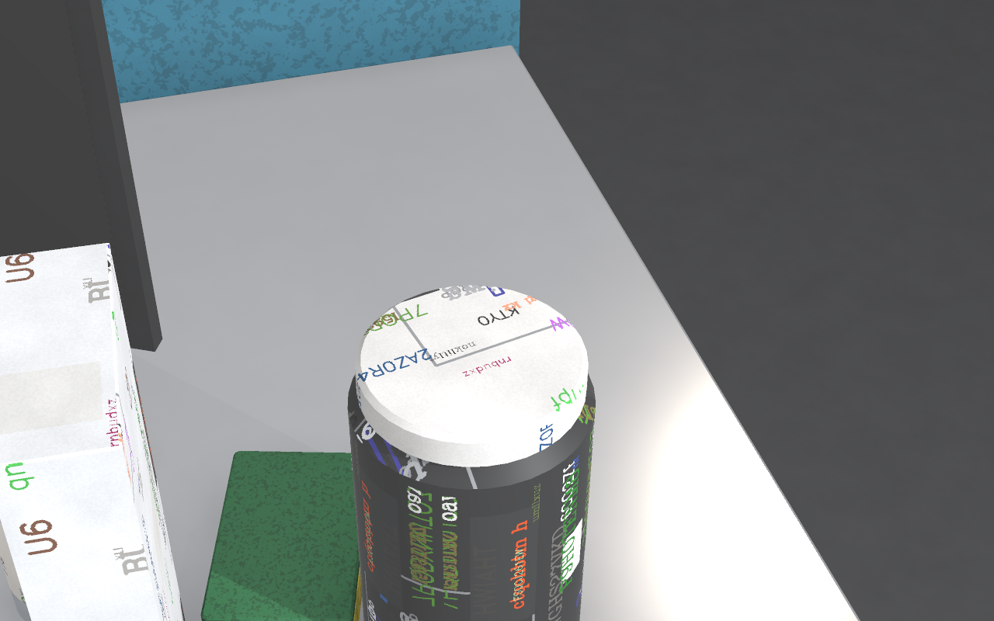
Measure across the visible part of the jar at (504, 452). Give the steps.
Actual size: about 8.4 cm
Edge pixels: (351, 452), (592, 452)
Size in pixels = 592 - 351 = 241 px
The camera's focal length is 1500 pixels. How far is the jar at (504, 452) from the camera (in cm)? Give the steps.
Distance = focal length * actual size / size in pixels = 1500 * 8.4 / 241 = 52.3 cm
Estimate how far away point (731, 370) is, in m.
2.084
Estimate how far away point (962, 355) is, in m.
2.113
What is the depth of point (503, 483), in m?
0.497
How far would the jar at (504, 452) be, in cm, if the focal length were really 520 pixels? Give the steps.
Distance = focal length * actual size / size in pixels = 520 * 8.4 / 241 = 18.1 cm
